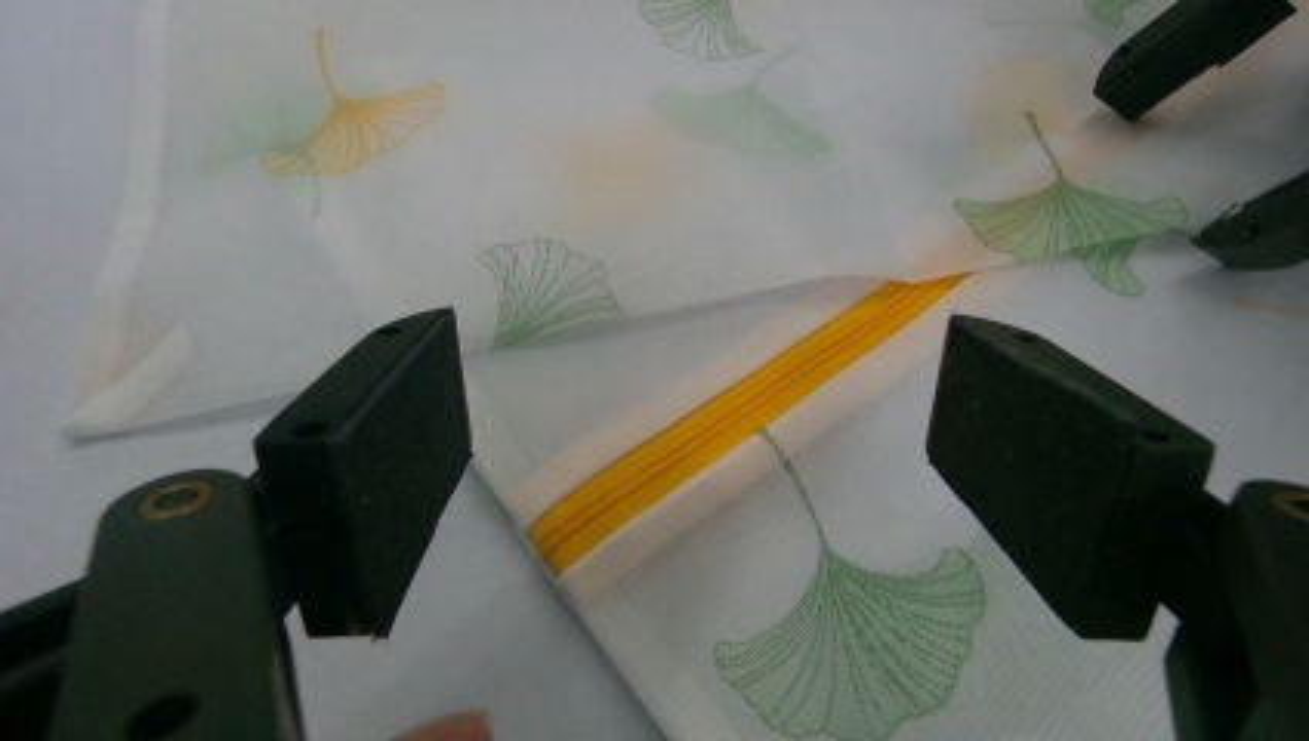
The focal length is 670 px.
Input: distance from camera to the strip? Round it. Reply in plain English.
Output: The camera sees the strip at a depth of 0.15 meters.
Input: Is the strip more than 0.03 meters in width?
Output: nope
